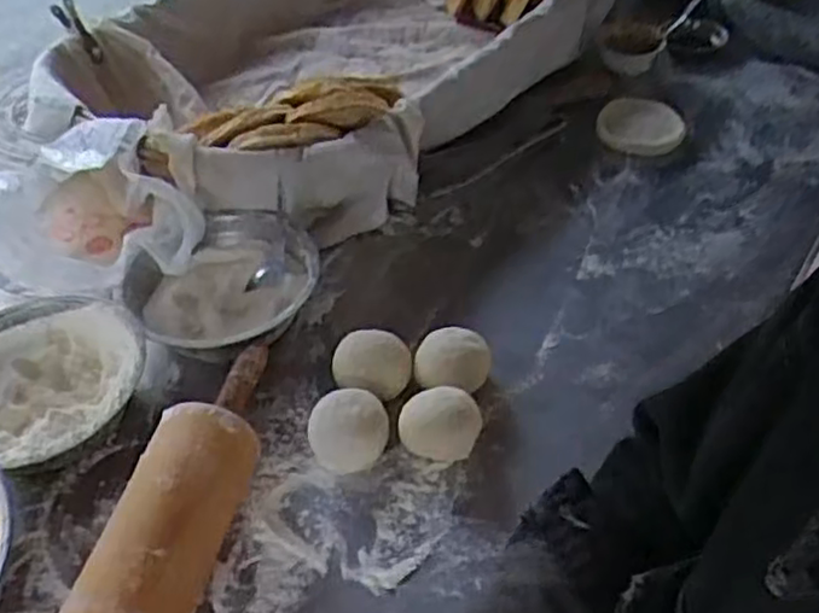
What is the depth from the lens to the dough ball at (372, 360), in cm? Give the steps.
Opposite edges: (331, 364), (412, 364)
Physical size across the line of sight ≈ 7.4 cm
Size in the image = 412 - 331 = 81 px
Focal length ≈ 820 px
Distance from the camera = focal length · physical size / size in the image = 820 · 7.4 / 81 = 74.9 cm
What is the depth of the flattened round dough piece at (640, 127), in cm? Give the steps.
Opposite edges: (596, 119), (686, 134)
Physical size across the line of sight ≈ 11.7 cm
Size in the image = √((686 - 596)² + (134 - 119)²) = 91 px
Distance from the camera = focal length · physical size / size in the image = 820 · 11.7 / 91 = 105.4 cm
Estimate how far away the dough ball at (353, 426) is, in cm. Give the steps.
Opposite edges: (348, 388), (348, 473)
Physical size across the line of sight ≈ 7.3 cm
Size in the image = 473 - 388 = 85 px
Distance from the camera = focal length · physical size / size in the image = 820 · 7.3 / 85 = 70.4 cm
